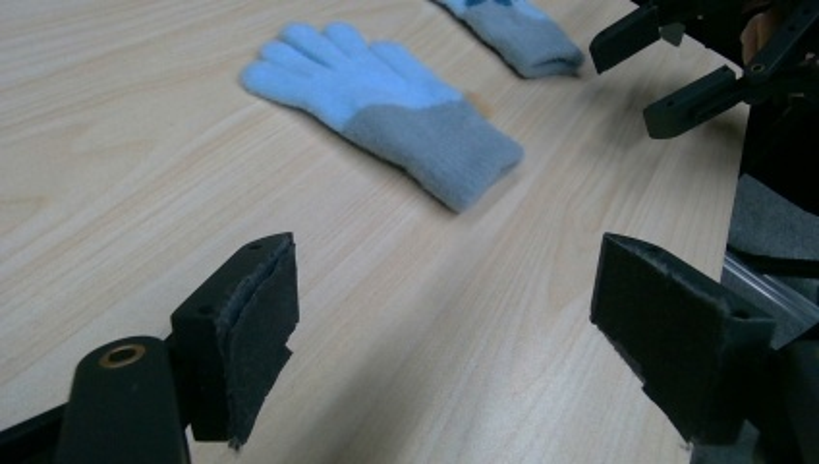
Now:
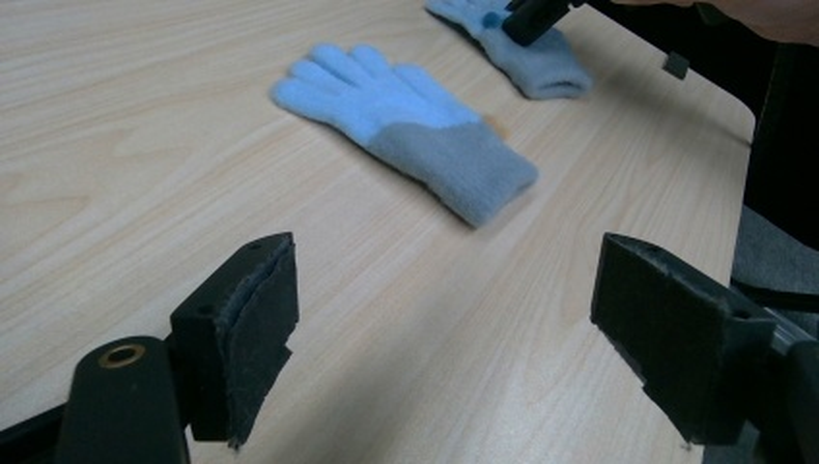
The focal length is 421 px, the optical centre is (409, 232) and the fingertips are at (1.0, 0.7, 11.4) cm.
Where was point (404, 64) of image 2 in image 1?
[382, 41]
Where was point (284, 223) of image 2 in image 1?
[256, 216]
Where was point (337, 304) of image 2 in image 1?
[313, 298]
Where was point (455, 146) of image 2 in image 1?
[434, 127]
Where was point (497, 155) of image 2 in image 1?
[480, 135]
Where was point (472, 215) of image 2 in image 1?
[453, 200]
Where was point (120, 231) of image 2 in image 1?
[80, 232]
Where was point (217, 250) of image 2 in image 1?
[184, 248]
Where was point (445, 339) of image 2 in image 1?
[426, 330]
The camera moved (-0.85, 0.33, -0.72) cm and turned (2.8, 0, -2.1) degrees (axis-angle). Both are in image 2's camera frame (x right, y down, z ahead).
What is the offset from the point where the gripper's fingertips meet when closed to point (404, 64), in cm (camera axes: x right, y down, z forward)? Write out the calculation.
Match in image 1: (382, 41)
Lens distortion: small
Corrected for the turn = (382, 41) rotated by (-2.8, 0, 2.1) degrees = (389, 64)
Shift in x = 389 - 404 = -15 px
Pixels from centre = 389 - 409 = -20 px
Depth = (focal length * move right - pixels from centre * move ahead) / shift = (421 * (-0.85) - (-20) * (-0.72)) / (-15) = (-357.85 - 14.4) / (-15) = -372.25 / (-15) = 24.8 cm
Right of the camera = (x - centre x) * depth / focal length = (404 - 409) * 24.8 / 421 = -0.3 cm
Down from the camera = (y - centre y) * depth / focal length = (64 - 232) * 24.8 / 421 = -9.9 cm
From the fingertips = (right, down, depth) - fingertips = (-0.3, -9.9, 24.8) - (1.0, 0.7, 11.4) = (-1.3, -10.6, 13.4) cm
Is that point where the fingertips would close? no
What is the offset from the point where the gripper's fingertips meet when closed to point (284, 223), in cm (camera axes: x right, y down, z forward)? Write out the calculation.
Match in image 1: (256, 216)
Lens distortion: small
Corrected for the turn = (256, 216) rotated by (-2.8, 0, 2.1) degrees = (256, 231)
Shift in x = 256 - 284 = -28 px
Pixels from centre = 256 - 409 = -153 px
Depth = (focal length * move right - pixels from centre * move ahead) / shift = (421 * (-0.85) - (-153) * (-0.72)) / (-28) = (-357.85 - 110.16) / (-28) = -468.01 / (-28) = 16.7 cm
Right of the camera = (x - centre x) * depth / focal length = (284 - 409) * 16.7 / 421 = -5.0 cm
Down from the camera = (y - centre y) * depth / focal length = (223 - 232) * 16.7 / 421 = -0.4 cm
From the fingertips = (right, down, depth) - fingertips = (-5.0, -0.4, 16.7) - (1.0, 0.7, 11.4) = (-6.0, -1.1, 5.3) cm
Is that point where the fingertips would close? no
